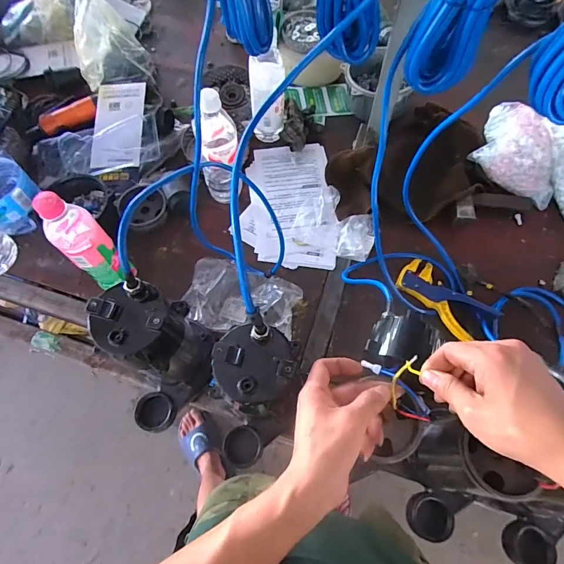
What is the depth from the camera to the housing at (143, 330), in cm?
49.7
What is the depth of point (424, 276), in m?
0.628
